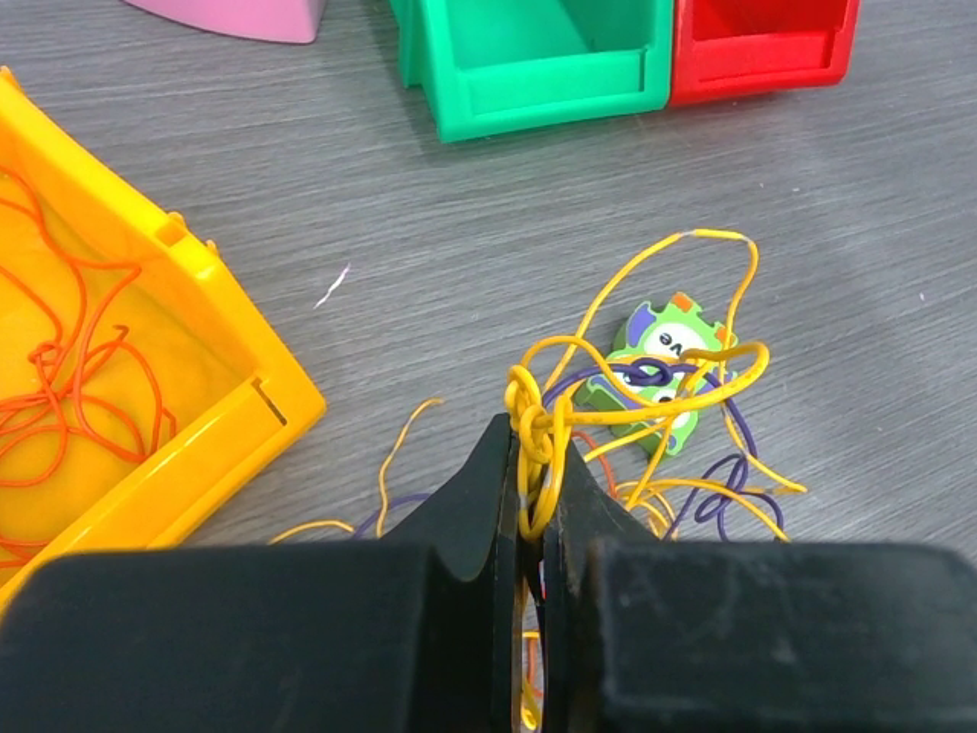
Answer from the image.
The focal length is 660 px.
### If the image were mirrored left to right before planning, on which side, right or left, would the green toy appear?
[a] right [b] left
b

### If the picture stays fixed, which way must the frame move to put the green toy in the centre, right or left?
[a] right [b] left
a

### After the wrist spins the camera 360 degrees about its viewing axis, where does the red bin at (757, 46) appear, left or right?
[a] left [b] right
b

